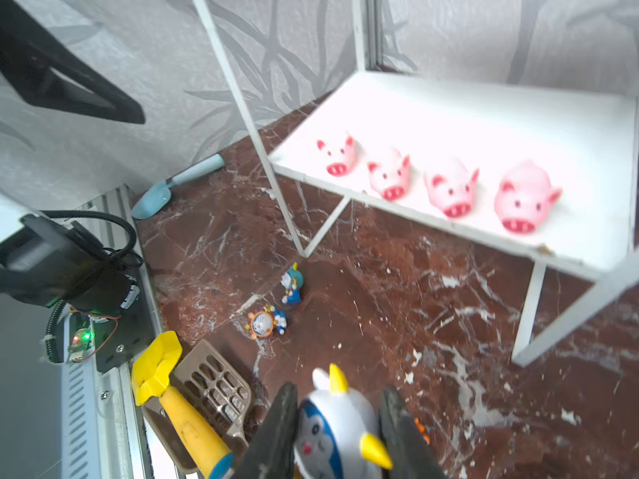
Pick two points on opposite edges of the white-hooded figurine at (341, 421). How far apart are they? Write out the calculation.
Physical span: about 2.4 cm
Edge pixels: (299, 421), (377, 421)
Span in the image = 377 - 299 = 78 px
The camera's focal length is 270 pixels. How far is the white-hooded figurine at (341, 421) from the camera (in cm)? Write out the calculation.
Depth = focal length * physical span / span in the image = 270 * 2.4 / 78 = 8.3 cm
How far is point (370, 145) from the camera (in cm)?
26.6
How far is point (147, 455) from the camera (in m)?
0.289
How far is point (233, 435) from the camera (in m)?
0.267
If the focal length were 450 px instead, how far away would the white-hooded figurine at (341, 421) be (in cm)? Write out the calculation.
Depth = focal length * physical span / span in the image = 450 * 2.4 / 78 = 13.8 cm
